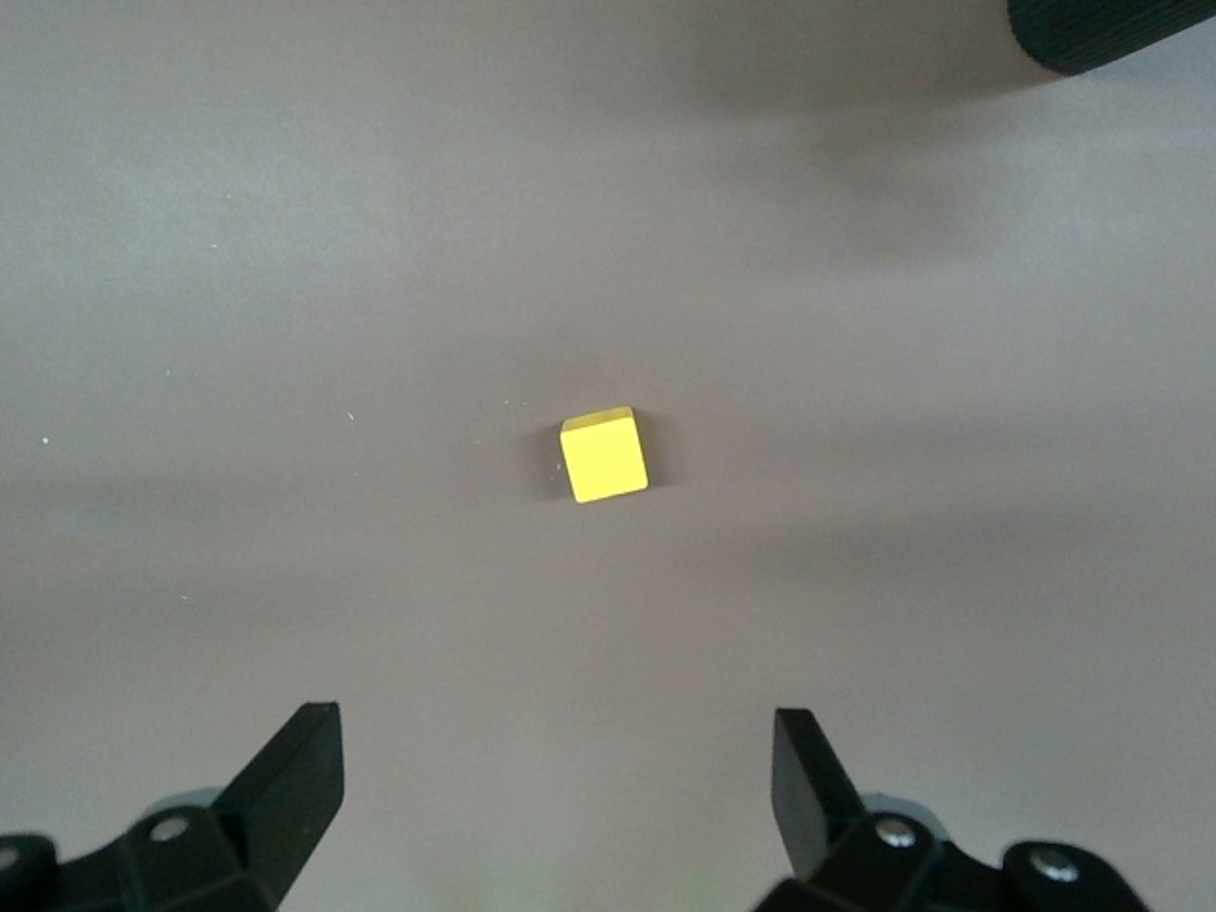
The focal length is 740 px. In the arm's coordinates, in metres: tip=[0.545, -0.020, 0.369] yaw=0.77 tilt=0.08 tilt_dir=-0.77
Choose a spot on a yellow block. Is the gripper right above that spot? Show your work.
Yellow block: pixel (601, 445)
Where the gripper would land: (589, 452)
Gap right in the picture ≈ 0.008 m
Gap up in the picture ≈ 0.004 m
Picture right, in the arm's axes = (cos(yaw), sin(yaw)) = (cos(0.77), sin(0.77)) = (0.718, 0.696)
Picture up, in the arm's axes = (-sin(yaw), cos(yaw)) = (-0.696, 0.718)
Move = gap right × picture right + gap up × picture up = 0.008 × (0.718, 0.696) + 0.004 × (-0.696, 0.718) = (0.003, 0.008) m
New position = tip + move = (0.545, -0.020) + (0.003, 0.008) = (0.548, -0.012) m
Distance to move = √(0.003² + 0.008²) = 0.009 m
Lined up (within 0.02 m)? 0.009 < 0.02, so yes
